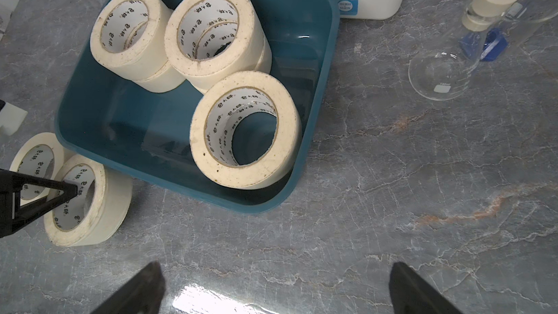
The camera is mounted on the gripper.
Input: The roll at x=249, y=93 — how much sideways and how much up or down to line up? Answer in centimeters.
Output: left 2.8 / up 2.3
Input: From the tips of the fingers, how far forward along the approach axis is the roll at x=249, y=93? Answer in centimeters. Leave out the unit.
Output: 18.4
